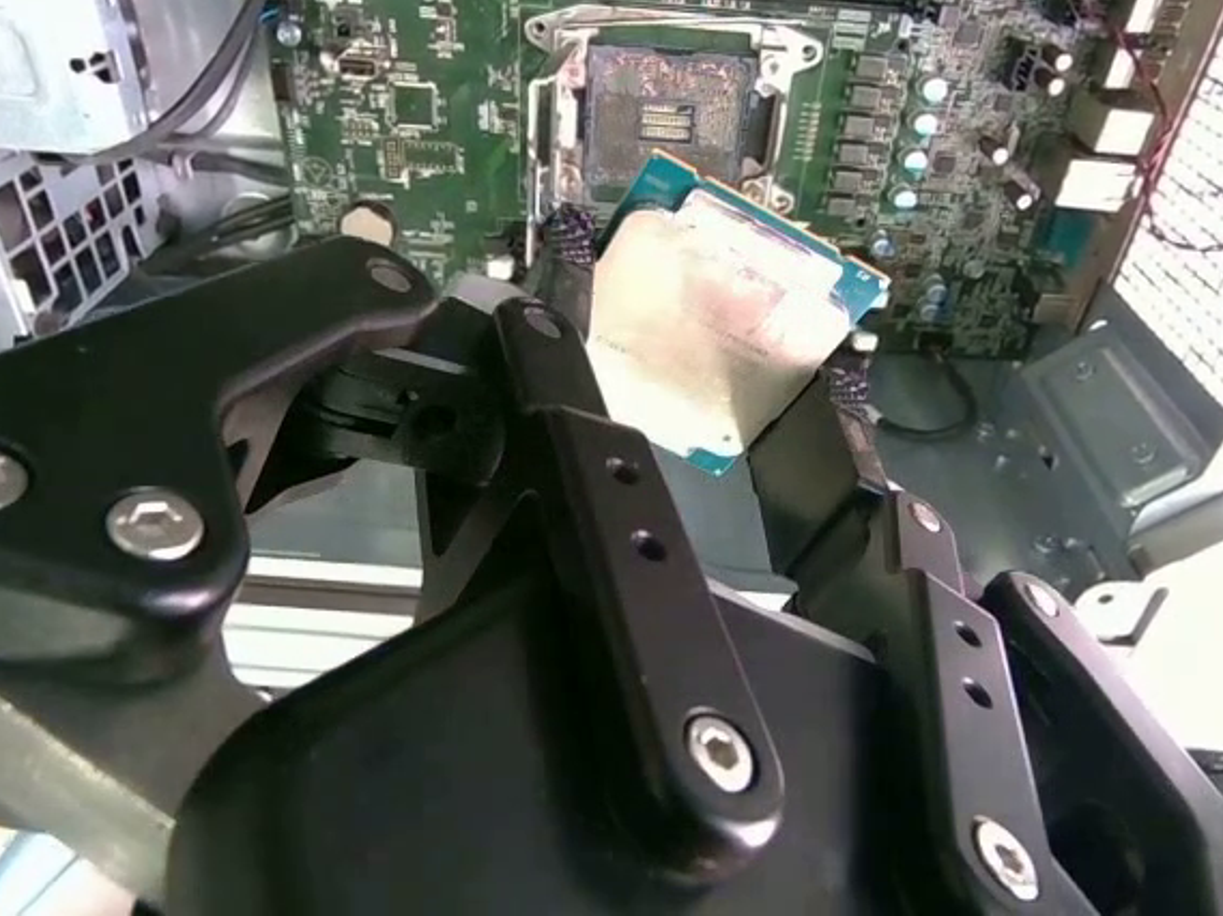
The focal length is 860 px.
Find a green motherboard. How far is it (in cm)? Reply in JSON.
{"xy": [852, 54], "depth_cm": 29.5}
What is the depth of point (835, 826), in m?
0.07
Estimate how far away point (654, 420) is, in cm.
15.6
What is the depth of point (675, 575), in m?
0.08
